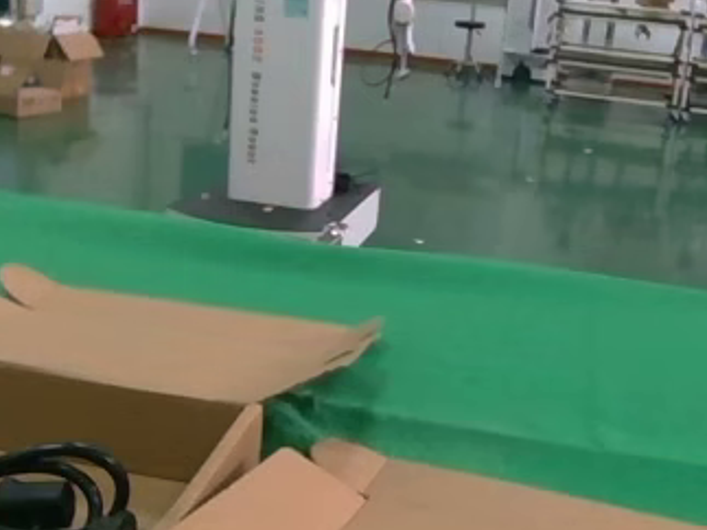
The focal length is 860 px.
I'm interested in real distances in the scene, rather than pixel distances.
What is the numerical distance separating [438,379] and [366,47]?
6.03 m

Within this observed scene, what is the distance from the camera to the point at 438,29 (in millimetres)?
6482

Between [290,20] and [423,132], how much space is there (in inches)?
98.88

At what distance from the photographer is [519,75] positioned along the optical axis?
20.609 feet

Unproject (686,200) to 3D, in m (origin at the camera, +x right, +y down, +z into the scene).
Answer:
(1.585, -0.306, 3.951)

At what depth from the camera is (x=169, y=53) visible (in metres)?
6.80

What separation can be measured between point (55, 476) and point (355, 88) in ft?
18.40

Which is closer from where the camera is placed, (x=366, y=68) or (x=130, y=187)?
(x=130, y=187)

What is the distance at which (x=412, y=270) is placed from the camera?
783 millimetres

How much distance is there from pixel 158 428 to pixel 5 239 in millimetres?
427

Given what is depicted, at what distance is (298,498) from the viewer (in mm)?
416

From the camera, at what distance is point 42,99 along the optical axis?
5027mm

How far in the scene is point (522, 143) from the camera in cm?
483.7

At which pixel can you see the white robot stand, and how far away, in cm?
(292,47), 252.4 cm

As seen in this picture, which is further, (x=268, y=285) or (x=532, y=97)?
(x=532, y=97)

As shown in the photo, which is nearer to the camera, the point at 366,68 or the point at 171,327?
the point at 171,327

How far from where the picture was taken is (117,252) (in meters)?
0.81

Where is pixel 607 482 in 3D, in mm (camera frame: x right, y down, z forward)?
(145, 124, 485)
